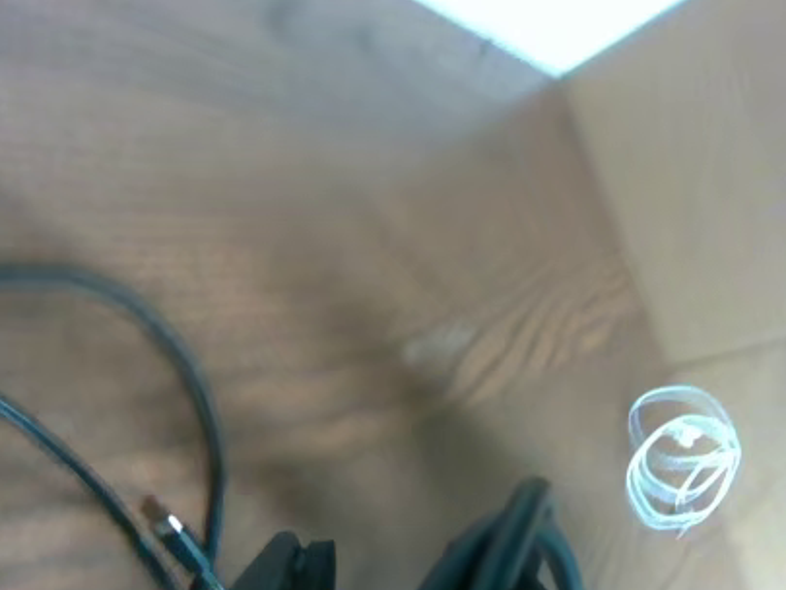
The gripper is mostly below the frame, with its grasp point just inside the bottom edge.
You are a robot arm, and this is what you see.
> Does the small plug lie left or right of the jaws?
Left
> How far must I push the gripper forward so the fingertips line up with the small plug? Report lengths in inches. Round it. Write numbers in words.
Four inches
